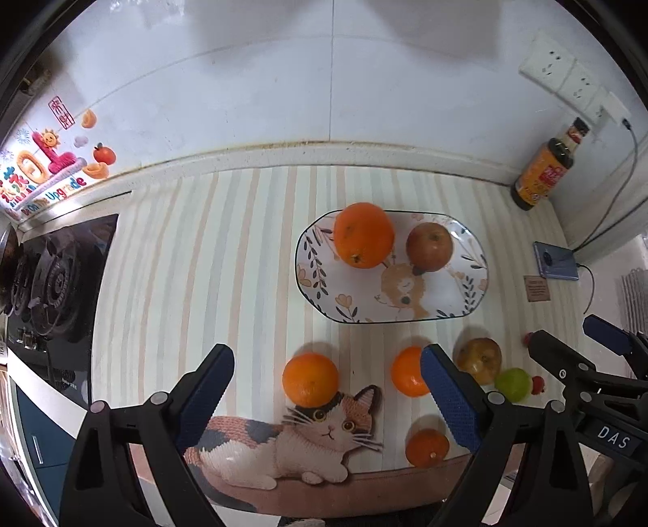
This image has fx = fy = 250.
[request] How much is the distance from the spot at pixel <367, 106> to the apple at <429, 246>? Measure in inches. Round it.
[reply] 9 inches.
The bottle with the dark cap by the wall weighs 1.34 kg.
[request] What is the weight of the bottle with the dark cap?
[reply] The bottle with the dark cap weighs 1.34 kg.
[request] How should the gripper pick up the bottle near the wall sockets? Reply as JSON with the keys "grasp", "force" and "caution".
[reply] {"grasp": "around the middle of the body, from the side", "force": "firm but moderate", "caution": "keep it upright and clear of the nearby cable"}
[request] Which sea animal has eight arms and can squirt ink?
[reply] An octopus
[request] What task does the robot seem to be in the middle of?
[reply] Sorting fruit onto a plate
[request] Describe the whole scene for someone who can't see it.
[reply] Two black robot arms reach over a kitchen counter covered with a striped cloth that has a cartoon cat on it. Various round fruits lie on the cloth and on a patterned dish, with a bottle standing near the wall sockets. A gas stove is on the left, beside a wall with colourful stickers.
